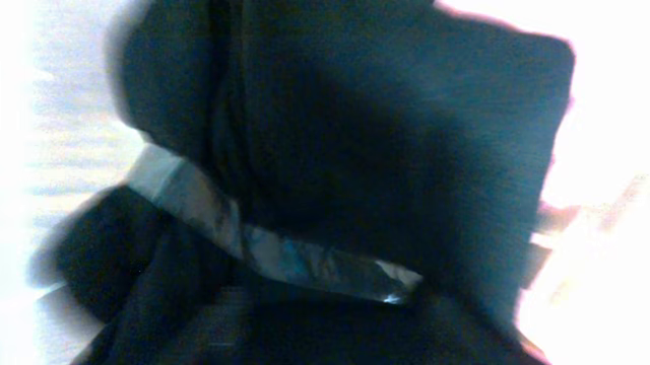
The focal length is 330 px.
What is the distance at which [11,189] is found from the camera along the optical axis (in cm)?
19.3

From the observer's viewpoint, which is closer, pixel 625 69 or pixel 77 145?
pixel 77 145

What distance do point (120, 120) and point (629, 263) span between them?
0.38 metres

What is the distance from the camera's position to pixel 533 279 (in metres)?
0.24

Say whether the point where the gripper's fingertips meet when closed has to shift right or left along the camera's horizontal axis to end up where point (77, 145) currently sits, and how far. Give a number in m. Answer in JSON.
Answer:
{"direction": "left", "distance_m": 0.152}

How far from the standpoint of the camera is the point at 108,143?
0.20m

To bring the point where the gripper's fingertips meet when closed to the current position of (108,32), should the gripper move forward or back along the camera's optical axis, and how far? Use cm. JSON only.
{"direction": "forward", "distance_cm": 10.8}

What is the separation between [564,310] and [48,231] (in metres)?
0.35

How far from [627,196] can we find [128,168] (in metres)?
0.36

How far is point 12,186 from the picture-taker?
0.633ft

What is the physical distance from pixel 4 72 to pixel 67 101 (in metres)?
0.04

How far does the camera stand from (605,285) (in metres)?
0.25

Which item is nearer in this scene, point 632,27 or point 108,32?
point 108,32

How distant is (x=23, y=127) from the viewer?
7.67 inches

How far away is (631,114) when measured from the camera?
10.20 inches

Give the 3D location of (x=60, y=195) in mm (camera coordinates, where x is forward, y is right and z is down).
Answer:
(197, -161, 7)

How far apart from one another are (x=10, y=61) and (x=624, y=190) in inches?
17.04

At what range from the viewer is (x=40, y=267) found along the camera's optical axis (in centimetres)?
19.4

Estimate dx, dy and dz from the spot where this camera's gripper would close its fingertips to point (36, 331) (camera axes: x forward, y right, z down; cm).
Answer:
(9.8, -17.1, 5.4)

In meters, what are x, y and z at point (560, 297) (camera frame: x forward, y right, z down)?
(0.245, 0.174, 0.086)

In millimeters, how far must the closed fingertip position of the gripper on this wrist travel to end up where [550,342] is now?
239

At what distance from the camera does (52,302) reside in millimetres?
195

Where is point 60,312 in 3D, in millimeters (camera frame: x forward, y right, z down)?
(195, -160, 78)

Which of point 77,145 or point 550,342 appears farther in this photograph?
point 550,342

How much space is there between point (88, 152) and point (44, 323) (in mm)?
105
